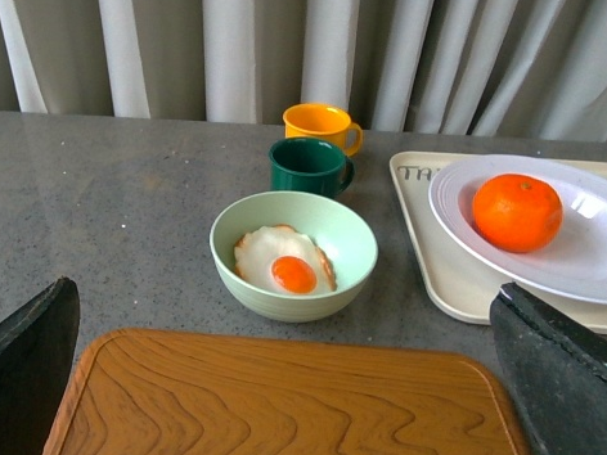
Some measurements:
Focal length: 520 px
the pale green bowl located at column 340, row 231 distance from fingertips - 0.348 meters
depth to the orange located at column 516, row 207 - 0.443 meters
the orange located at column 516, row 207 left or right of hand - Right
